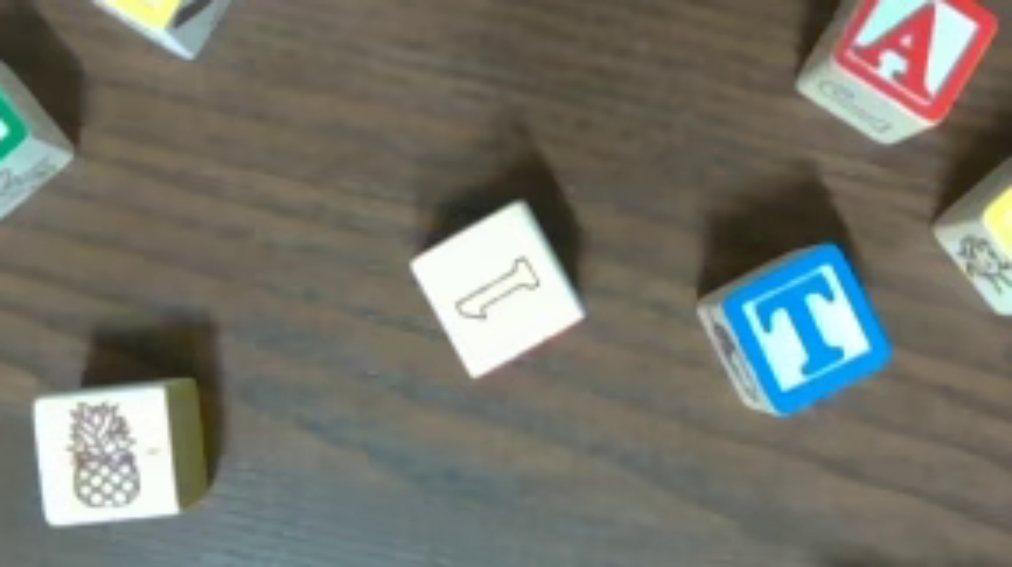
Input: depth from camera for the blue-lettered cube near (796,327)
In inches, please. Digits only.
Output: 10.1
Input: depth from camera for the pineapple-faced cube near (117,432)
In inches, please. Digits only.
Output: 10.1
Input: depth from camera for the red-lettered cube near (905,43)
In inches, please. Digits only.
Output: 10.1
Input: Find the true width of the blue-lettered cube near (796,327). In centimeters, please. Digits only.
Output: 3.4
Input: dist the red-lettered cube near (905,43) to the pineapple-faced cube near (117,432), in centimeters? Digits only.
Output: 19.8
